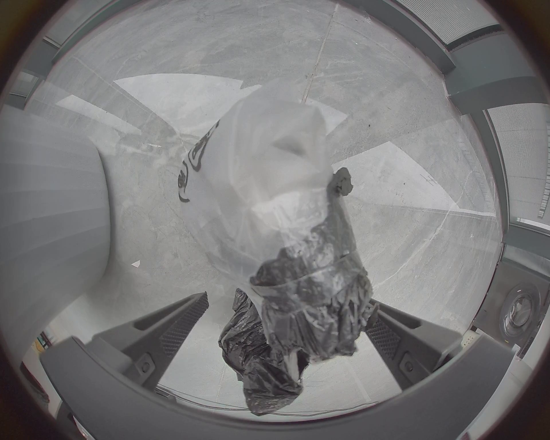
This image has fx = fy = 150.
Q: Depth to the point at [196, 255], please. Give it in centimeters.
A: 12.3 centimeters
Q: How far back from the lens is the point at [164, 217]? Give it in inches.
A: 4.5 inches
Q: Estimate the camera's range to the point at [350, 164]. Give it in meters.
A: 0.126 meters
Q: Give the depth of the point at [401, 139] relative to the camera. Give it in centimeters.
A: 12.5 centimeters
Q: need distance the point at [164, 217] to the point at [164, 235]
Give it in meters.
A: 0.016 meters
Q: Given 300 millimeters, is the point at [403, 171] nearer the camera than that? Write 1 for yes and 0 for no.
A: 1
